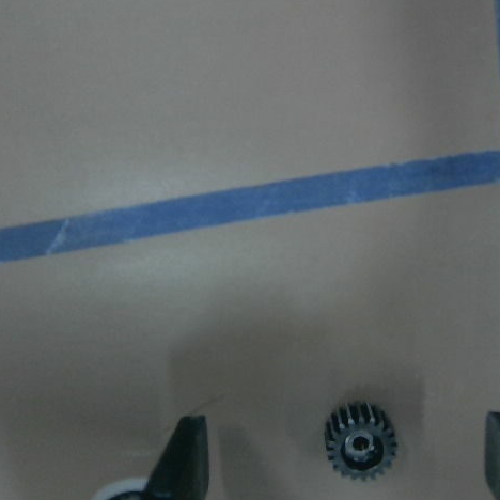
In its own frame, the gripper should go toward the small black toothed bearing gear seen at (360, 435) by 0.2 in right and 0.0 in down.
